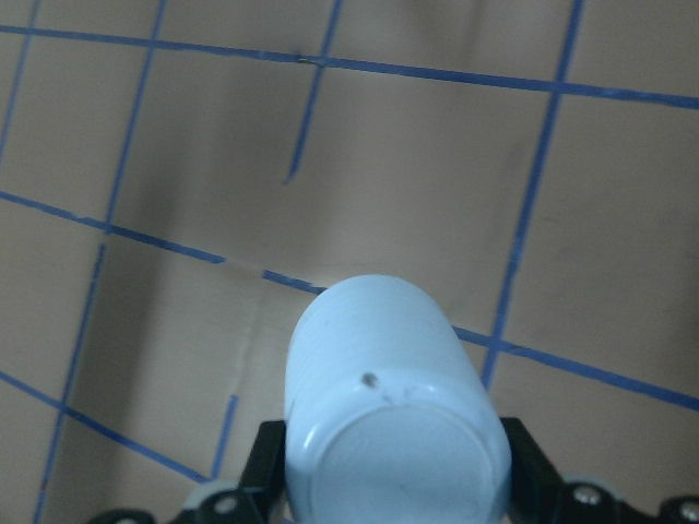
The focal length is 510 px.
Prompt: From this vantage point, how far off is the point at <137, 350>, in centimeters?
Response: Around 60.7cm

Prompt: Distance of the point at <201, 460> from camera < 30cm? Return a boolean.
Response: False

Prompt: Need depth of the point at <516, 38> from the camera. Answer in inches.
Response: Around 18.5in

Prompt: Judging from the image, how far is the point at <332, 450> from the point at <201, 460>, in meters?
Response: Around 0.499m

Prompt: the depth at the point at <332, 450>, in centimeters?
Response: Around 12.1cm

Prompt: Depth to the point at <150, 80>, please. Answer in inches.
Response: Around 24.9in

